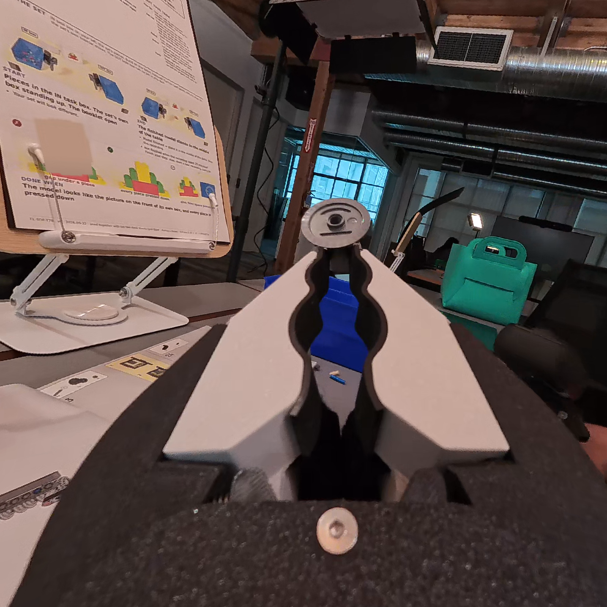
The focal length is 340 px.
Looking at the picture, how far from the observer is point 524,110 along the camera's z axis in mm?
4175

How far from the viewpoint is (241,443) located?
0.068 metres

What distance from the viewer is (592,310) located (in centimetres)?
108.3

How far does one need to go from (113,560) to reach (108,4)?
0.605 m

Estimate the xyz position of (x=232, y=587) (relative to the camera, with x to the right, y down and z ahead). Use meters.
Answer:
(-0.009, 0.037, 0.047)

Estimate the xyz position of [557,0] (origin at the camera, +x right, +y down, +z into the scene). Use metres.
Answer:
(2.119, -2.524, 2.513)

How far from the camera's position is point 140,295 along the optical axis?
668mm

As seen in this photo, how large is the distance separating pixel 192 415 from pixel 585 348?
4.516 feet

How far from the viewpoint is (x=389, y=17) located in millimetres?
689

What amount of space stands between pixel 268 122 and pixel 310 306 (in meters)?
0.853

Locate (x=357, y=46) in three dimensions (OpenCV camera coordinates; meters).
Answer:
(0.137, -0.623, 0.795)

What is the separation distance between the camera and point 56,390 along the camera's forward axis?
0.343 m

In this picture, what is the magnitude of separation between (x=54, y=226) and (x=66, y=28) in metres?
0.227

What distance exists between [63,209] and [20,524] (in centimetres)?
28.6

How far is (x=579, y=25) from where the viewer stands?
2909 mm

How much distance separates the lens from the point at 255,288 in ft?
3.027

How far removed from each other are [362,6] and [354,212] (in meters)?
0.794

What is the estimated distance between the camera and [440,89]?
15.236ft
